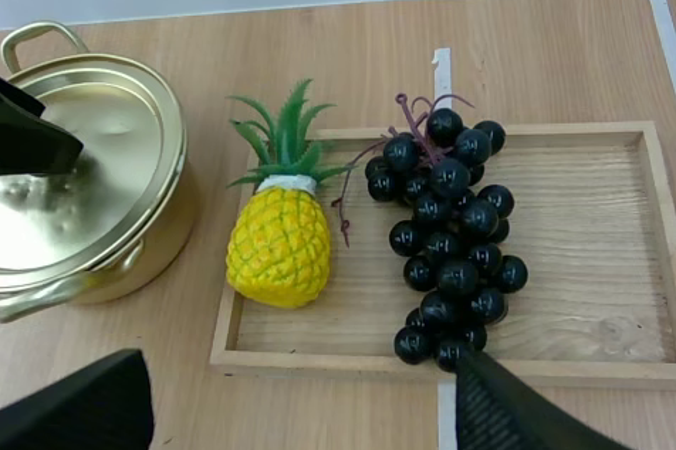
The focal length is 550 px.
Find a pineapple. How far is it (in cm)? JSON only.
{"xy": [277, 261], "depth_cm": 28.7}
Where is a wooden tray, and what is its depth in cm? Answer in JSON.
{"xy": [602, 318], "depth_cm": 30.5}
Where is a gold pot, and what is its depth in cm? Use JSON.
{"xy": [87, 234], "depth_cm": 30.2}
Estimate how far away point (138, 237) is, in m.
0.299
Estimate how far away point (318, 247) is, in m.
0.302
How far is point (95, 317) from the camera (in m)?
0.358
